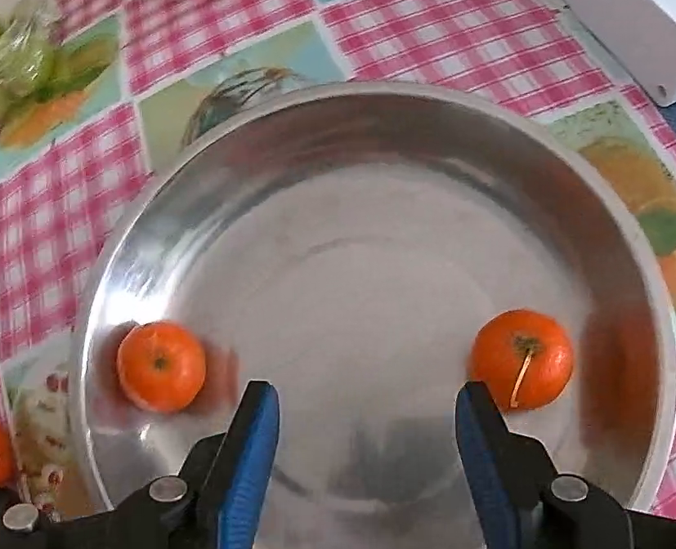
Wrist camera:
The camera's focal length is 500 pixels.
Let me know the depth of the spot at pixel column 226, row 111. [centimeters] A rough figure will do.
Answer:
26 centimeters
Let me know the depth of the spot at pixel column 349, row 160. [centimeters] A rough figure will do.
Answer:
22 centimeters
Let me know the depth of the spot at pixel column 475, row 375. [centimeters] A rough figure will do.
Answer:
17 centimeters
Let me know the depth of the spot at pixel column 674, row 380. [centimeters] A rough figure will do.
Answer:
14 centimeters
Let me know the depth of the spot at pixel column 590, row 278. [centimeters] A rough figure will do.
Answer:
18 centimeters
